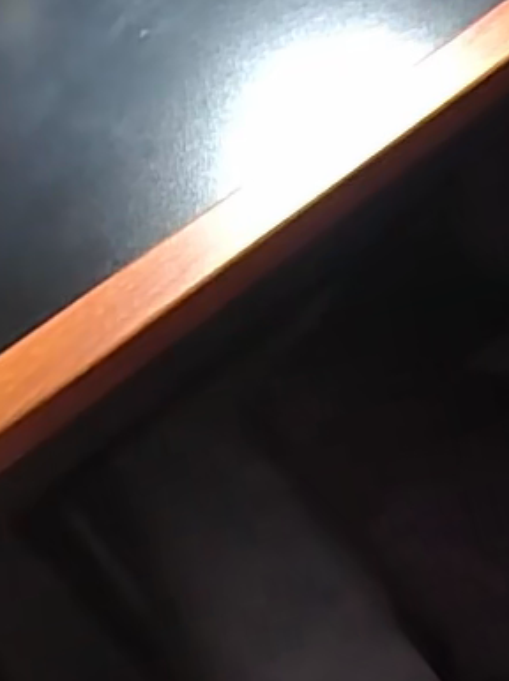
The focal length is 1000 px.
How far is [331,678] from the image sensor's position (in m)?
1.059

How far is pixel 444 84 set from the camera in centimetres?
37.2

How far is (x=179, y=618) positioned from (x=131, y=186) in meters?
0.770

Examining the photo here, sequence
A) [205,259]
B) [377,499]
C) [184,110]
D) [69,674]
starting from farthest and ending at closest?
1. [69,674]
2. [377,499]
3. [184,110]
4. [205,259]

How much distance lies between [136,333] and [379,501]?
305 mm

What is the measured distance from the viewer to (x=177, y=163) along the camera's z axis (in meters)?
0.369

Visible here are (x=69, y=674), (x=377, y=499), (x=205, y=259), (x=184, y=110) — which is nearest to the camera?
(x=205, y=259)

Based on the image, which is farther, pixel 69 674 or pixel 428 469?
pixel 69 674

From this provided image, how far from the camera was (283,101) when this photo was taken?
0.378 meters

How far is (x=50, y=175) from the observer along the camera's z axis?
1.234ft

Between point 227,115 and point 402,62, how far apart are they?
71 millimetres

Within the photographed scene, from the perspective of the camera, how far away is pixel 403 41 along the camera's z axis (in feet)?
1.262

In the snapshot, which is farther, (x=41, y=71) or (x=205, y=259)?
(x=41, y=71)

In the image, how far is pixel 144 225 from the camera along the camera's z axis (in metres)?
0.357

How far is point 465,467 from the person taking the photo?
0.611 meters

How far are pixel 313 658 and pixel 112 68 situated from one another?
0.809m

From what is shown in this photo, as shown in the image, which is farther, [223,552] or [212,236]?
[223,552]

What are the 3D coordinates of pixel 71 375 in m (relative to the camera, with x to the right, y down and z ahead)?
(-0.058, 0.011, 0.329)

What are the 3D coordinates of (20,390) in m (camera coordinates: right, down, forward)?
(-0.074, 0.015, 0.327)

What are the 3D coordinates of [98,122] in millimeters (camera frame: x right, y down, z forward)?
(-59, -83, 384)

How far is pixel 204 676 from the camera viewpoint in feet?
3.436

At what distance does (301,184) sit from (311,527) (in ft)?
2.568

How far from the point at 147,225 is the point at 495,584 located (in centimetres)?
30.8
